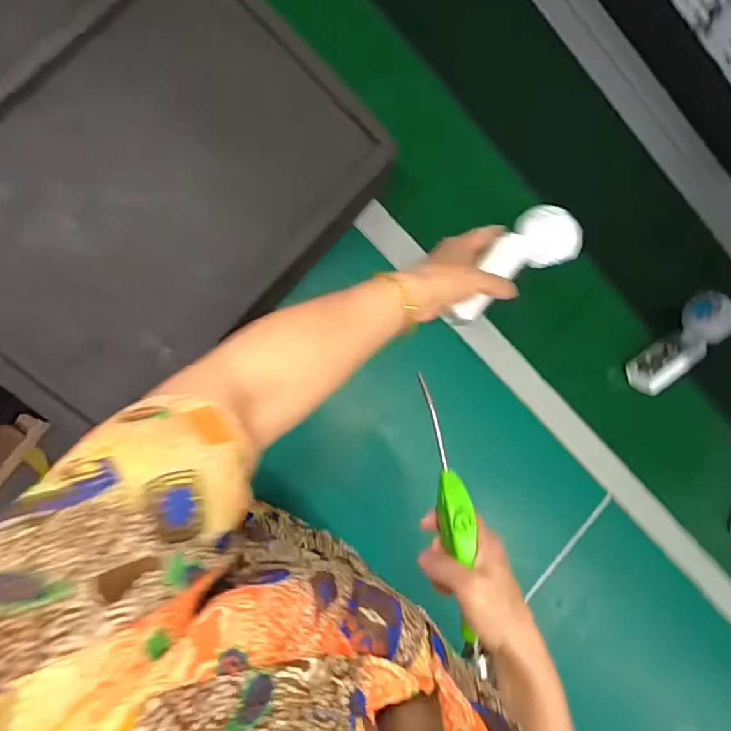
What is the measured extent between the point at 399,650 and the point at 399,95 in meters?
0.549

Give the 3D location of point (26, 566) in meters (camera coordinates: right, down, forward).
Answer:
(-0.100, 0.061, 0.156)

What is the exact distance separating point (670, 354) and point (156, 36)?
0.702 m

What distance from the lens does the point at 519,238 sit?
0.491 meters

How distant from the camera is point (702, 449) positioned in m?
0.720

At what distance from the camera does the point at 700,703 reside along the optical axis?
0.765 metres

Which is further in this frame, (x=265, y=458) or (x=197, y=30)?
(x=265, y=458)

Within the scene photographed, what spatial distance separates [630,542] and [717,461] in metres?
0.190

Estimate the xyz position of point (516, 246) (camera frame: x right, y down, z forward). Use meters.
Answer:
(0.158, -0.121, 0.491)

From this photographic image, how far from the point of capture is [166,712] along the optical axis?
0.141 m

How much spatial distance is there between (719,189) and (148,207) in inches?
29.70

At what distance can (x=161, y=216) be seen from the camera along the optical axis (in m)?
0.523

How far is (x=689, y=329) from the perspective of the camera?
65.3cm

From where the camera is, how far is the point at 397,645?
245 millimetres

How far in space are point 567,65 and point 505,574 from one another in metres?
0.669

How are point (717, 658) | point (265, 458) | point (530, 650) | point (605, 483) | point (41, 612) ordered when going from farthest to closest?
1. point (717, 658)
2. point (605, 483)
3. point (265, 458)
4. point (530, 650)
5. point (41, 612)

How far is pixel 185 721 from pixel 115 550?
0.196 ft

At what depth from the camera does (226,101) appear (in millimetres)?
527

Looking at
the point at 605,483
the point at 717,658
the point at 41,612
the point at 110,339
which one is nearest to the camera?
the point at 41,612

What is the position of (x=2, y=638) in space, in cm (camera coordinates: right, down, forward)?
(-9.0, 6.9, 13.0)

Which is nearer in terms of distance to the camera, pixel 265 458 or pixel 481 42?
pixel 265 458

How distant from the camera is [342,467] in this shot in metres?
0.622

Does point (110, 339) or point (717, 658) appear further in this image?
point (717, 658)
